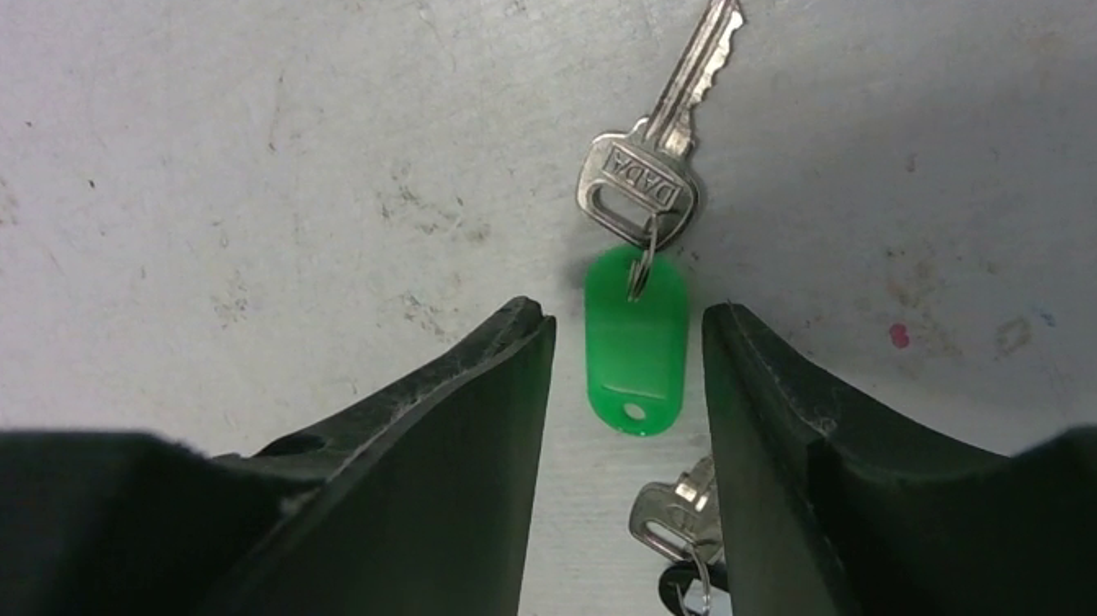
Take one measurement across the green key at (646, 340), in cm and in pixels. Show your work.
Real span: about 2.3 cm
Endpoints: (586, 340), (687, 340)
Apparent span = 687 - 586 = 101 px
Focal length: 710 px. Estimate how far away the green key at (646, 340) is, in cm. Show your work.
Depth = focal length * real span / apparent span = 710 * 2.3 / 101 = 16.2 cm
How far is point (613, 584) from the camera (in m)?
0.192
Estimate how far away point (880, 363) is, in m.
0.145
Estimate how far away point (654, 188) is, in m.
0.145
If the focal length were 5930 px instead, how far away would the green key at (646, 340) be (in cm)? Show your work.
Depth = focal length * real span / apparent span = 5930 * 2.3 / 101 = 135.0 cm
